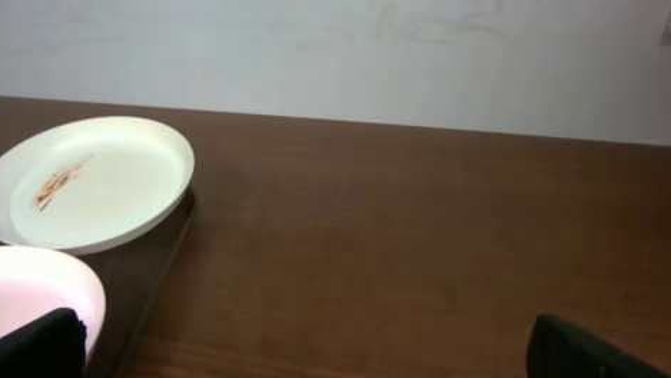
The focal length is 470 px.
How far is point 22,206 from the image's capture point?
0.397 m

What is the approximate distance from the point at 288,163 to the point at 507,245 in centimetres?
23.8

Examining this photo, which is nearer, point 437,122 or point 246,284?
point 246,284

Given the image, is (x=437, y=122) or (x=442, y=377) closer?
(x=442, y=377)

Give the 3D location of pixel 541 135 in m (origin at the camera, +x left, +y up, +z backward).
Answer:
(-0.265, 0.070, -0.613)

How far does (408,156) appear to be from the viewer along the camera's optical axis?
1.789 feet

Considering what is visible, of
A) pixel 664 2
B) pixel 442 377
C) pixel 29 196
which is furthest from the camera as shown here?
pixel 664 2

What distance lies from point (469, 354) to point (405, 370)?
4.6 centimetres

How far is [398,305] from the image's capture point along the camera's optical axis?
1.127ft

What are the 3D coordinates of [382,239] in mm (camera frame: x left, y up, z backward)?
(-40, -43, -409)

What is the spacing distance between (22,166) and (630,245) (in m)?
0.562

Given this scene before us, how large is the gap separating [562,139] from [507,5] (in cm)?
18.9

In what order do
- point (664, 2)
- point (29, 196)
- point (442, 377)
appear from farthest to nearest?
point (664, 2)
point (29, 196)
point (442, 377)

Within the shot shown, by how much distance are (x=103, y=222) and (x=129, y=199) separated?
3.5 cm

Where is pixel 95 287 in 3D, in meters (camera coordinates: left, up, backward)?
(0.163, -0.066, -0.307)

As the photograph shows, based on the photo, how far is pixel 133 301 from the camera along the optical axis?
12.90 inches

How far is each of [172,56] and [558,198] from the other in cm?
49.1

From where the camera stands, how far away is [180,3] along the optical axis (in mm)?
556

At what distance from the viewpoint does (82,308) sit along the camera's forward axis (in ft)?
0.994

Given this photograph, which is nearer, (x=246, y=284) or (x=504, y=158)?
(x=246, y=284)

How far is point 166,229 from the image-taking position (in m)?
0.400

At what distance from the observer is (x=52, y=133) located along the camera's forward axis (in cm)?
45.2

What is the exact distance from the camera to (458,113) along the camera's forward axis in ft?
1.991
